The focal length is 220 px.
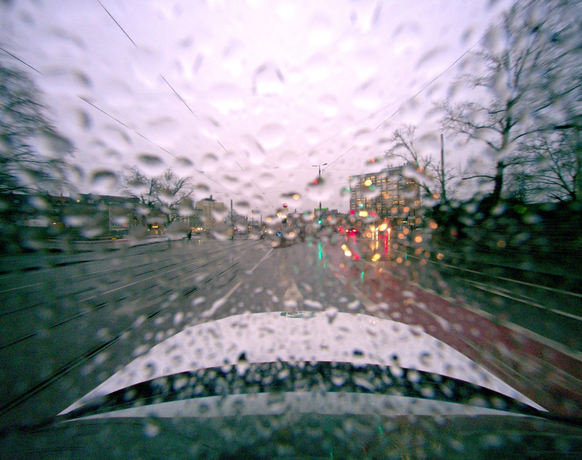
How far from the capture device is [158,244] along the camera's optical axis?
36015 millimetres

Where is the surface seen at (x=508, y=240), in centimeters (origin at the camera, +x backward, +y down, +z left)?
(-1158, 63, -1135)

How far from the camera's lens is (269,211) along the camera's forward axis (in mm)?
18842

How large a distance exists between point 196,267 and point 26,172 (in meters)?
31.4

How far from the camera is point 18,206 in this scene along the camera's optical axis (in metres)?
20.1

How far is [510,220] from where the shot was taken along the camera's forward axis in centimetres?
1143

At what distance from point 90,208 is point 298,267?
909 inches

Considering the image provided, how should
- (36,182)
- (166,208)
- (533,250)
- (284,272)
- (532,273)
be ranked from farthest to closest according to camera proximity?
1. (166,208)
2. (36,182)
3. (284,272)
4. (533,250)
5. (532,273)

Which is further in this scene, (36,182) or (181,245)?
(181,245)

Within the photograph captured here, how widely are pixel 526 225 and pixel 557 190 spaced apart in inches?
1520

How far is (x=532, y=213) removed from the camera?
1018 cm

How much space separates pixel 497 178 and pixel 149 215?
68.6 m

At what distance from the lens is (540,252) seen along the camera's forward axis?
1003 cm

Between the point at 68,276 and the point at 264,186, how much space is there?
21705 millimetres

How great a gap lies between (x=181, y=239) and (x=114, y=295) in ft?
141

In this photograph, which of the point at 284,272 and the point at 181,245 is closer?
the point at 284,272

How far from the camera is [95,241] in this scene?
76.1 ft

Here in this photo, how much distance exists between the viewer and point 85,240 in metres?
22.9

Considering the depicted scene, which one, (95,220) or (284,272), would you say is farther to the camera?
(95,220)

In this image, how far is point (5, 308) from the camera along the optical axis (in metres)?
4.74

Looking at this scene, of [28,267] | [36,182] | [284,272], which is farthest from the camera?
[36,182]

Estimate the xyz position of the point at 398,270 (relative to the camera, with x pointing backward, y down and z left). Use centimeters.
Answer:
(-809, 155, -386)

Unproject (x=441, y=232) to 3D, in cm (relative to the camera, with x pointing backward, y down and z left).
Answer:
(-1802, 30, -1210)
